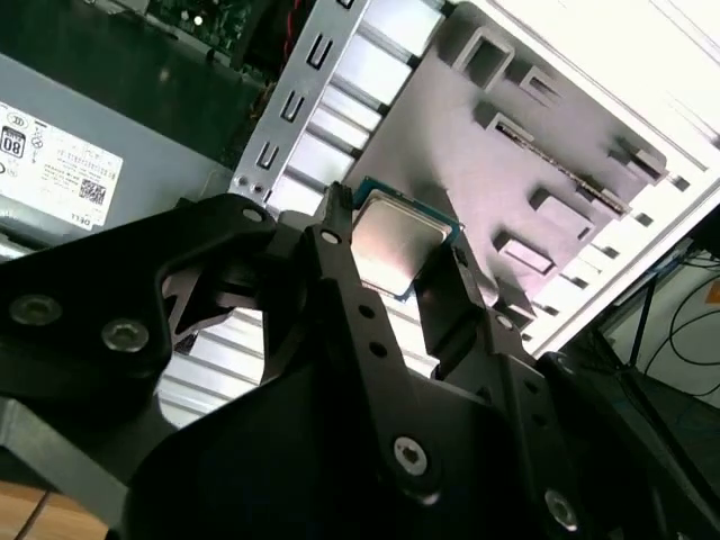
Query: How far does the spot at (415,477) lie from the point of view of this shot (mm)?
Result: The spot at (415,477) sits 61 millimetres from the camera.
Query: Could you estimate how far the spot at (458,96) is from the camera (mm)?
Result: In camera coordinates, the spot at (458,96) has a depth of 326 millimetres.
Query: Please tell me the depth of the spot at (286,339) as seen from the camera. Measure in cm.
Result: The spot at (286,339) has a depth from the camera of 10.1 centimetres.
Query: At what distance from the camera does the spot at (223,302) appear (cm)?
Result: Along the camera's viewing axis, the spot at (223,302) is 10.5 centimetres out.
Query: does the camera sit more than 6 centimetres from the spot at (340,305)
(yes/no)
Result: Yes
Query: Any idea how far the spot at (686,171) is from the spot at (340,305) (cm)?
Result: distance from the spot at (686,171) to the spot at (340,305) is roughly 40.8 centimetres
